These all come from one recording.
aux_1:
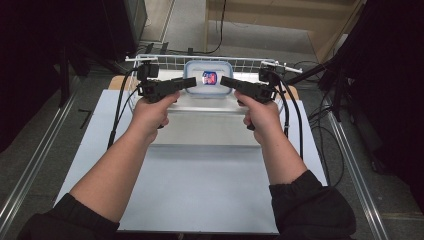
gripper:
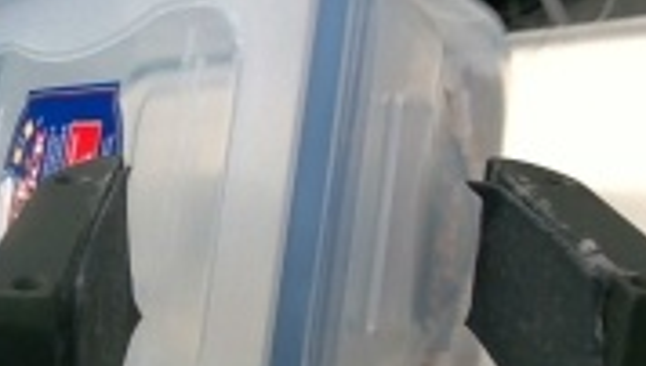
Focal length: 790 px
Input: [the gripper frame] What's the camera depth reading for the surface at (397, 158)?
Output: 0.099 m.
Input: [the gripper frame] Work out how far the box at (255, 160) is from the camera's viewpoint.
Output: 0.101 m.
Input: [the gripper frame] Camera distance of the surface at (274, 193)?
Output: 0.098 m.
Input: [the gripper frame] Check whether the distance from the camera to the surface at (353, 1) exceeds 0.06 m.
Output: Yes.
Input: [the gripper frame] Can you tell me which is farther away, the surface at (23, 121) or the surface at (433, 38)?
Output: The surface at (23, 121).
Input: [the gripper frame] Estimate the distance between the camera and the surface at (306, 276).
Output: 0.095 m.
